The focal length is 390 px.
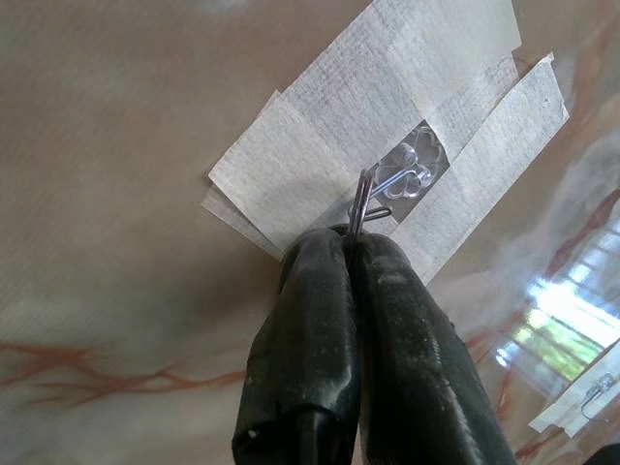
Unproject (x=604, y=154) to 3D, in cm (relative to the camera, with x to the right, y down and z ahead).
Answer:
(11.9, -2.9, 15.3)

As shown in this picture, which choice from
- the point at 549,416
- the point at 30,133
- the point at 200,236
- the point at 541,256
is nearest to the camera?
the point at 30,133

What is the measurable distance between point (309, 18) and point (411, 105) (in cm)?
3.5

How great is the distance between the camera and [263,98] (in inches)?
3.34

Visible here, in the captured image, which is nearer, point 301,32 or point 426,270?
point 301,32

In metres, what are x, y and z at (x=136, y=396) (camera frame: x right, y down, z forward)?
(-0.049, 0.048, 0.111)

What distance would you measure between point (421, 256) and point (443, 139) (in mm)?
41

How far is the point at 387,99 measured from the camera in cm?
9.8

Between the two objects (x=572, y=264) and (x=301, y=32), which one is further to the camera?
(x=572, y=264)

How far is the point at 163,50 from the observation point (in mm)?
72

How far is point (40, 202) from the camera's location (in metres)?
0.075

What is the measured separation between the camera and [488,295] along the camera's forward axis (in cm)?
16.8

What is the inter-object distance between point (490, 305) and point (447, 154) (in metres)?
0.091

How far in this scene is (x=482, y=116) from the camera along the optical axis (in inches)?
4.48

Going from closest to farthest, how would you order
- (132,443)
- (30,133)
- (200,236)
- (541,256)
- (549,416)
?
(30,133) < (200,236) < (132,443) < (541,256) < (549,416)

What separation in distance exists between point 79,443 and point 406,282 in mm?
103

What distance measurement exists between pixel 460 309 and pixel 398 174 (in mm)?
80

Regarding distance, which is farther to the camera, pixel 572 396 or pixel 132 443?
pixel 572 396

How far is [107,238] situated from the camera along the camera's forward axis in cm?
8.4

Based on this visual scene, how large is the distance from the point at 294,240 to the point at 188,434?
0.254ft

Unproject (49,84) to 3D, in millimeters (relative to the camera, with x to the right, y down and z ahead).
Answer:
(-44, -25, 67)

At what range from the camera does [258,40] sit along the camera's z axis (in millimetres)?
79

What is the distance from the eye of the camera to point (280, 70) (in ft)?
0.274
